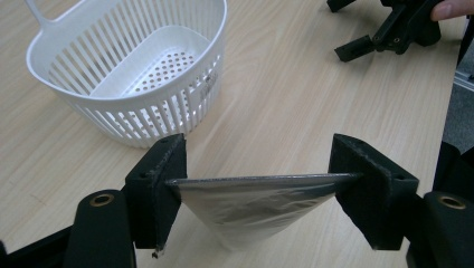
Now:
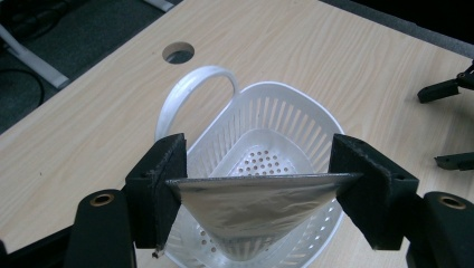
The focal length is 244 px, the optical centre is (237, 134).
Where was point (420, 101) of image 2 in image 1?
[331, 10]
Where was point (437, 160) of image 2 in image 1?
[338, 52]
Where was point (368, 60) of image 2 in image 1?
out of view
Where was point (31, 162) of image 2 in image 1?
out of view
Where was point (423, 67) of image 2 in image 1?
out of view
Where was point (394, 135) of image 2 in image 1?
[304, 38]
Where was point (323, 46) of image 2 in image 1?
out of view
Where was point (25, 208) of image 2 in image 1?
out of view
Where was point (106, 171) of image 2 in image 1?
[21, 76]
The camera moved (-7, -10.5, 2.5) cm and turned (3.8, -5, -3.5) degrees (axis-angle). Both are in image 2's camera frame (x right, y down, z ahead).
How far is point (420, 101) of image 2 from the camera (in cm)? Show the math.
Same point in image 1: (331, 10)
Lens distortion: small
Corrected for the turn = (331, 10) rotated by (-3.8, 5, 3.5) degrees = (360, 32)
Shift in y = 32 - 101 = -69 px
Pixels from centre = 32 - 134 = -102 px
Depth = (focal length * move down - pixels from centre * move ahead) / shift = (244 * (-10.5) - (-102) * 2.5) / (-69) = (-2562 - (-255)) / (-69) = -2307 / (-69) = 33.4 cm
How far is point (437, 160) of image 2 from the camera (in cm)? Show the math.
Same point in image 1: (338, 52)
Lens distortion: small
Corrected for the turn = (338, 52) rotated by (-3.8, 5, 3.5) degrees = (366, 74)
Shift in y = 74 - 160 = -86 px
Pixels from centre = 74 - 134 = -60 px
Depth = (focal length * move down - pixels from centre * move ahead) / shift = (244 * (-10.5) - (-60) * 2.5) / (-86) = (-2562 - (-150)) / (-86) = -2412 / (-86) = 28.0 cm
